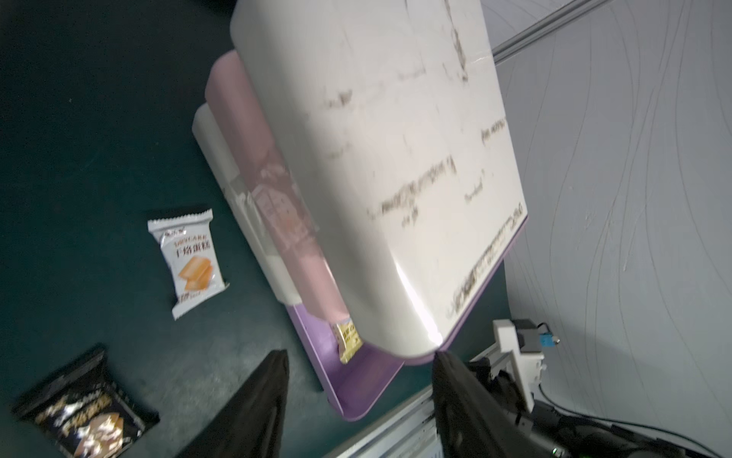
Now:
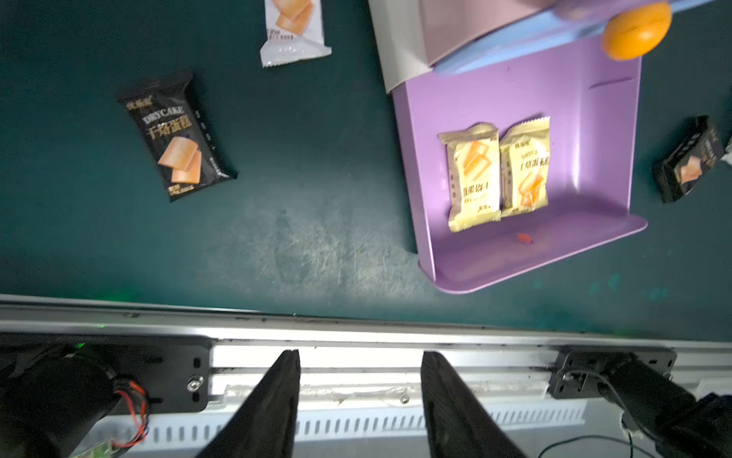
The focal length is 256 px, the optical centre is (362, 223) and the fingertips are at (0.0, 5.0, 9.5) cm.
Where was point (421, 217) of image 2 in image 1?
[319, 366]
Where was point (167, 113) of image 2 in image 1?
[83, 402]
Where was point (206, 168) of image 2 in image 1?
[130, 430]
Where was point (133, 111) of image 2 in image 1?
[43, 421]
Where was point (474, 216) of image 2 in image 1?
[354, 345]
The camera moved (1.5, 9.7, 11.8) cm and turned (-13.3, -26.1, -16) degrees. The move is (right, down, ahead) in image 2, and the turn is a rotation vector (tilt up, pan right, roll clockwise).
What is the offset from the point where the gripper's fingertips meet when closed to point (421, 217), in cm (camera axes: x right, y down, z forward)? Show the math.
Match in image 1: (319, 366)
Lens distortion: small, but non-square pixels can throw off triangulation
Estimated depth ≈ 21.6 cm
Right of the camera = (x − centre x) × depth ÷ focal length = (421 − 362) × 21.6 ÷ 256 = 5.0 cm
Down from the camera = (y − centre y) × depth ÷ focal length = (217 − 223) × 21.6 ÷ 256 = -0.5 cm
Offset = (right, down, depth) − fingertips = (5.0, -0.5, 21.6) − (0.0, 5.0, 9.5) = (5.0, -5.5, 12.1) cm
Would closing now pinch that exact spot? no
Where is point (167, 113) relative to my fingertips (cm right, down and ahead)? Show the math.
Match in image 1: (83, 402)
Lens distortion: small, but non-square pixels can throw off triangulation
Estimated depth ≈ 18.5 cm
Right of the camera ≈ -14.1 cm
Down from the camera ≈ -7.5 cm
Offset = (right, down, depth) − fingertips = (-14.1, -7.5, 18.5) − (0.0, 5.0, 9.5) = (-14.1, -12.5, 9.0) cm
Would closing now pinch that exact spot? no
